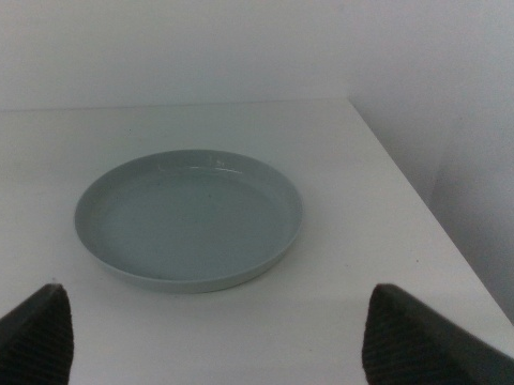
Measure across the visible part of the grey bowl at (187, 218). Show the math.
Real span ≈ 17.9 cm
Edge pixels: (75, 221), (300, 221)
Span in pixels = 300 − 75 = 225 px
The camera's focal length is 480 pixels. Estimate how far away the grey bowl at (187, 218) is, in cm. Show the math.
Distance = focal length × real span / span in pixels = 480 × 17.9 / 225 = 38.2 cm
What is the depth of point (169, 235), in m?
0.386
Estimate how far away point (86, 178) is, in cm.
47.5
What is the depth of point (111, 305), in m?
0.333
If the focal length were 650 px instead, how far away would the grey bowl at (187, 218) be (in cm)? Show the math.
Distance = focal length × real span / span in pixels = 650 × 17.9 / 225 = 51.7 cm
